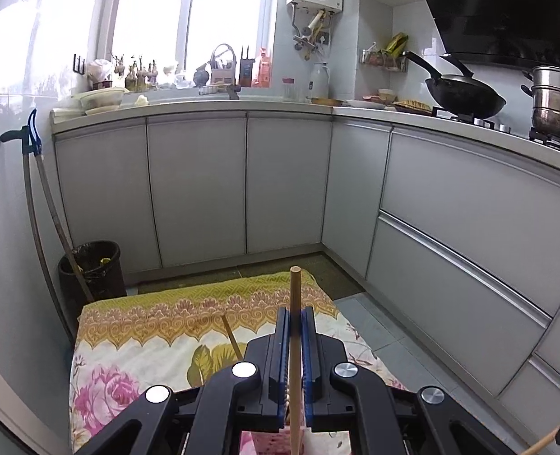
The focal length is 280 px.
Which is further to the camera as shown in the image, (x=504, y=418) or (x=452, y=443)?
(x=504, y=418)

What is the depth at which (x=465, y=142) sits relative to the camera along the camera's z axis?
610 mm

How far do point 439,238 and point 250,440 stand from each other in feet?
2.424

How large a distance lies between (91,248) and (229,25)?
4.903 feet

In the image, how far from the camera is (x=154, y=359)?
44.7 centimetres

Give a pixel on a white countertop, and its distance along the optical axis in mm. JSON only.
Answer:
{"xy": [455, 126], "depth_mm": 614}

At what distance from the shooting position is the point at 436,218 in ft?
2.471

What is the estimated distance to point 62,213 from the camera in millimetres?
862

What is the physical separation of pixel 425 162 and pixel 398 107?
62.9 cm

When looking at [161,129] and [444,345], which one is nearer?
[444,345]

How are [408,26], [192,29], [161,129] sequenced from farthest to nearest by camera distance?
[192,29]
[408,26]
[161,129]

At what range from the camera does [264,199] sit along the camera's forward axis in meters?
1.228

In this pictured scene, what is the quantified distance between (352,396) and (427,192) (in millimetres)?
844

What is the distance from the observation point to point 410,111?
3.672 ft

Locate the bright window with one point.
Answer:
(189, 6)

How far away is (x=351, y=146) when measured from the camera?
1.104 metres

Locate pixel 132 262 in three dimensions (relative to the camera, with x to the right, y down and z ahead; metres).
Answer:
(-0.642, 0.143, 1.085)

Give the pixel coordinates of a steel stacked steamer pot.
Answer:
(550, 97)

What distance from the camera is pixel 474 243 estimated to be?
630mm

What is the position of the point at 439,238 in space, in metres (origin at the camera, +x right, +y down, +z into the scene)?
(0.482, 0.027, 0.745)
